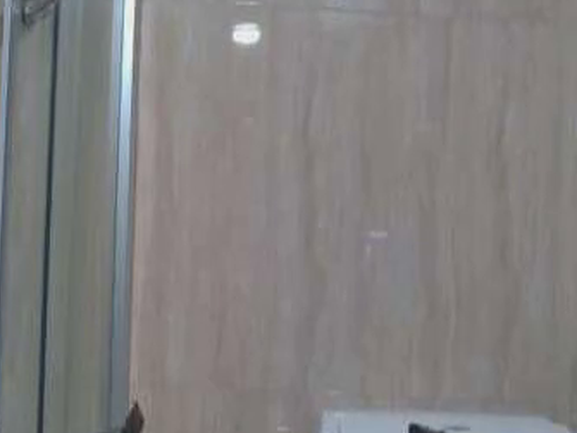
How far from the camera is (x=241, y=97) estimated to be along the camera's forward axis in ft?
3.77

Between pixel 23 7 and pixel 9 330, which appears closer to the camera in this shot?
pixel 9 330

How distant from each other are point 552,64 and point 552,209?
23.3cm

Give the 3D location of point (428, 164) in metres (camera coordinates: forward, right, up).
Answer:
(1.168, 0.279, 0.077)

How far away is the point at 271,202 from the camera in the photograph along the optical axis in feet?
3.69

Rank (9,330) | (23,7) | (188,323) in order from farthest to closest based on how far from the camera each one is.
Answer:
(188,323) → (23,7) → (9,330)

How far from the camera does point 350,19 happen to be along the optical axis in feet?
3.92

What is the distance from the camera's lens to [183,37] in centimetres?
115.5

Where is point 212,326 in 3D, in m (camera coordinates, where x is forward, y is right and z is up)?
(1.074, -0.153, -0.162)

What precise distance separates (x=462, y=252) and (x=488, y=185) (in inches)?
4.72

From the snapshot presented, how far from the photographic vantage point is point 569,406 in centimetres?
111.9

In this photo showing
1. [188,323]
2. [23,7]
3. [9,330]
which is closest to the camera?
[9,330]

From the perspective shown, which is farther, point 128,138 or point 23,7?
point 128,138

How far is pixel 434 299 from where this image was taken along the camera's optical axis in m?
1.13

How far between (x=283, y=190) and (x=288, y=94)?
0.500 ft

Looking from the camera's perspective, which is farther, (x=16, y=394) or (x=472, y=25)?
(x=472, y=25)

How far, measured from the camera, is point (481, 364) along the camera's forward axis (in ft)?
3.67

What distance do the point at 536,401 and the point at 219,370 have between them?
628mm

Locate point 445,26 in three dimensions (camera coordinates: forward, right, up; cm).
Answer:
(121.2, 32.2, 29.6)

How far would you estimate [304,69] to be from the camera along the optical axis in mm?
1171

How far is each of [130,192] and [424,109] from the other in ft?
2.01

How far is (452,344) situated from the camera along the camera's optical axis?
44.05 inches

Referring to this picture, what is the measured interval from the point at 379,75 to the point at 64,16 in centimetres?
64.8
